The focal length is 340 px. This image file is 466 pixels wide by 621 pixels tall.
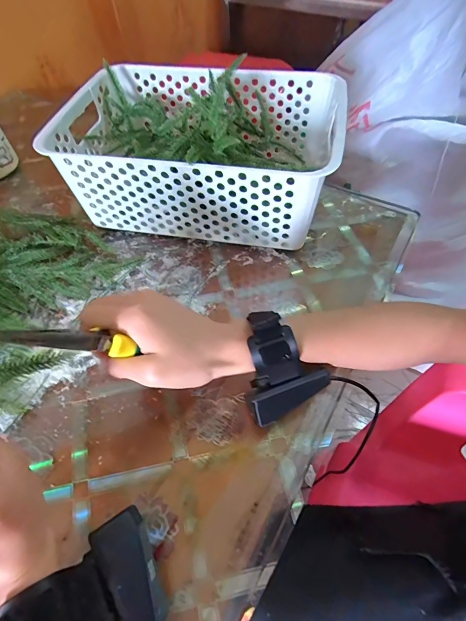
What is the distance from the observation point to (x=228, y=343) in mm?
254

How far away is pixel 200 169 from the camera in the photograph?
0.322 m

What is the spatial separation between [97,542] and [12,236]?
35.4 cm

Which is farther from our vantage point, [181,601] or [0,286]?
[0,286]

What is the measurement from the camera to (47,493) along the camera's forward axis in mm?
269

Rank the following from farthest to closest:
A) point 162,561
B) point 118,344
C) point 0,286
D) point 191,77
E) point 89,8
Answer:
1. point 89,8
2. point 191,77
3. point 0,286
4. point 162,561
5. point 118,344

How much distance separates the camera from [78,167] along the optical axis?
35.2cm

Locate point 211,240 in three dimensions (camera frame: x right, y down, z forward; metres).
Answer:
(-0.025, -0.084, 0.413)

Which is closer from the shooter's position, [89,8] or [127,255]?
[127,255]

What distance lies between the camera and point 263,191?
331mm

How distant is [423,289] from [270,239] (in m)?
0.602

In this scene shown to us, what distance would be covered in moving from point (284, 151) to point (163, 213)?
17.1cm

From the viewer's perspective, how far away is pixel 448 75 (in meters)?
0.591

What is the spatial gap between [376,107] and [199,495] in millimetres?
664

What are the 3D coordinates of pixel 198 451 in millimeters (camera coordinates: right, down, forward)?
(-29, 120, 292)

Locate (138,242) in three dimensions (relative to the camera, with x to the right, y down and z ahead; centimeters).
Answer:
(-11.7, -8.4, 42.5)

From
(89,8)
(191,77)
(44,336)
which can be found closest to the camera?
(44,336)

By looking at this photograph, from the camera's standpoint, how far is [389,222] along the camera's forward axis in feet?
1.416

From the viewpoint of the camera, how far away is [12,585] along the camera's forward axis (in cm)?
19.0

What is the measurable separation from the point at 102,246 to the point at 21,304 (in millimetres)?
111

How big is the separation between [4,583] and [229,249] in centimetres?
34.0

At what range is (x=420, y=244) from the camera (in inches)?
28.06

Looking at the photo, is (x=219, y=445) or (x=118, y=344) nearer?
(x=118, y=344)
